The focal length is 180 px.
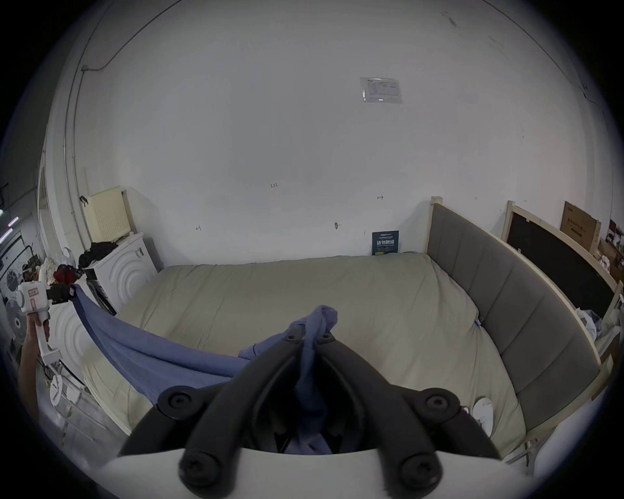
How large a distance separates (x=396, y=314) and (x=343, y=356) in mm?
675

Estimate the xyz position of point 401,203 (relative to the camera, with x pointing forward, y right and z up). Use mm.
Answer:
(1004, 538, 276)

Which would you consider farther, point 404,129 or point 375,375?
point 404,129

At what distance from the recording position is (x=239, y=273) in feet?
3.514

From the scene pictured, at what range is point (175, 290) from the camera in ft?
3.092

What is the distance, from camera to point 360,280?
2.883ft

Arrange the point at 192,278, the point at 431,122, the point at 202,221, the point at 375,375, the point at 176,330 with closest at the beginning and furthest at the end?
the point at 375,375 → the point at 176,330 → the point at 431,122 → the point at 192,278 → the point at 202,221

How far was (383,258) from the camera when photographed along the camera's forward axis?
102.9 cm

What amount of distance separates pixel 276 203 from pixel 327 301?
0.643 m

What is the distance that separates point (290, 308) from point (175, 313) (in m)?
0.622

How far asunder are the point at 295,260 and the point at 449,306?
88.5 centimetres

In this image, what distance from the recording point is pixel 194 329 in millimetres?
668

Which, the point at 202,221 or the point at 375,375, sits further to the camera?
the point at 202,221

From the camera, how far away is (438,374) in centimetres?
38.5

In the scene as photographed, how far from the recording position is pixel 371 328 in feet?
1.991

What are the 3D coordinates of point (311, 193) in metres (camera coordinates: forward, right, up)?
(1.030, -0.002, 0.322)

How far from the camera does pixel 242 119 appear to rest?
0.850m

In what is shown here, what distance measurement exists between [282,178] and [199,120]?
70.5 centimetres

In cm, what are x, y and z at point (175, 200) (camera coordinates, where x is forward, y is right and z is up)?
(109.8, -101.1, 36.8)

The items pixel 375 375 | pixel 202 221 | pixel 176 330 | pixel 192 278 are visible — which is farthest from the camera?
pixel 202 221

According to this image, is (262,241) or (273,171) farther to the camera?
(262,241)

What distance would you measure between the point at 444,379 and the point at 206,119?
166.9 centimetres

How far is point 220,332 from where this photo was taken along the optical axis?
2.143 ft
